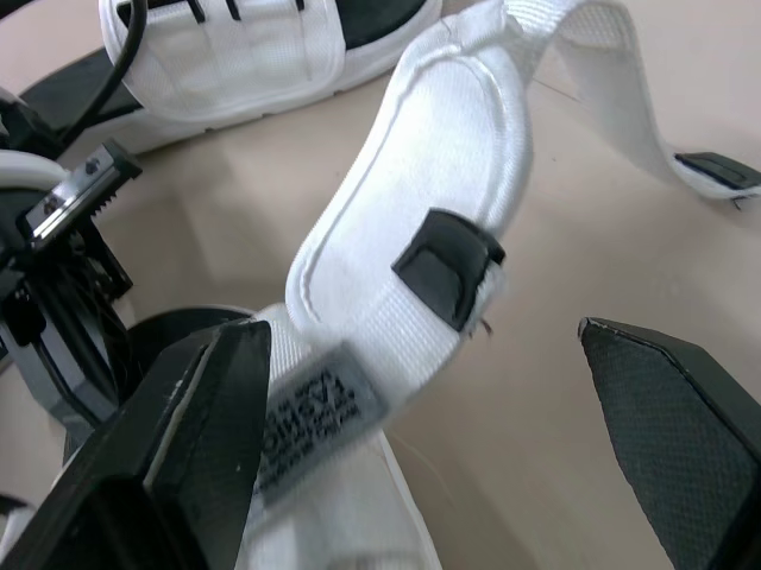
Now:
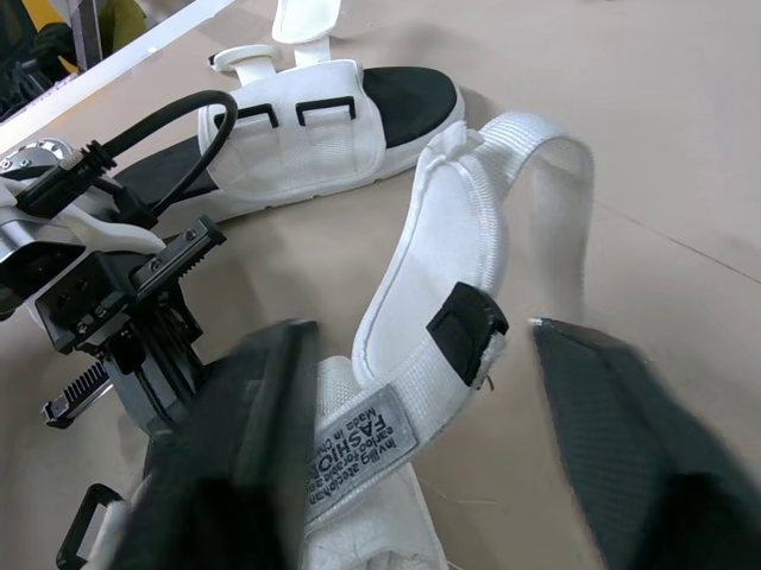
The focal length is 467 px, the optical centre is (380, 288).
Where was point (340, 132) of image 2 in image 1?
[287, 29]
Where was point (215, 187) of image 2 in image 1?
[139, 105]
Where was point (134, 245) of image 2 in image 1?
[28, 179]
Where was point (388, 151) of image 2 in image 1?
[348, 54]
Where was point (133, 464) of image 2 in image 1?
[63, 443]
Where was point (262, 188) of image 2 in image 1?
[197, 105]
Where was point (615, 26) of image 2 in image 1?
out of view
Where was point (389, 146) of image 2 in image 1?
[349, 47]
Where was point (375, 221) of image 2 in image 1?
[335, 143]
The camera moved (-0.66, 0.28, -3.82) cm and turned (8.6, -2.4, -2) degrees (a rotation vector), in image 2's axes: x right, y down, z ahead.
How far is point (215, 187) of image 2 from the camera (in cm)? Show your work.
In image 1: (139, 105)
Lens distortion: small
Without the rotation = (139, 105) rotated by (-8.6, 2.4, 2) degrees = (178, 177)
Shift in x = 178 − 215 = -37 px
Pixels from centre = 178 − 380 = -202 px
Depth = (focal length × move right − pixels from centre × move ahead) ÷ shift = (467 × (-0.66) − (-202) × (-3.82)) ÷ (-37) = (-308.22 − 771.64) ÷ (-37) = -1079.86 ÷ (-37) = 29.2 cm
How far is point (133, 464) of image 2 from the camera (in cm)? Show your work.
In image 1: (63, 443)
Lens distortion: small
Without the rotation = (63, 443) rotated by (-8.6, 2.4, 2) degrees = (66, 508)
Shift in x = 66 − 133 = -67 px
Pixels from centre = 66 − 380 = -314 px
Depth = (focal length × move right − pixels from centre × move ahead) ÷ shift = (467 × (-0.66) − (-314) × (-3.82)) ÷ (-67) = (-308.22 − 1199.48) ÷ (-67) = -1507.7 ÷ (-67) = 22.5 cm
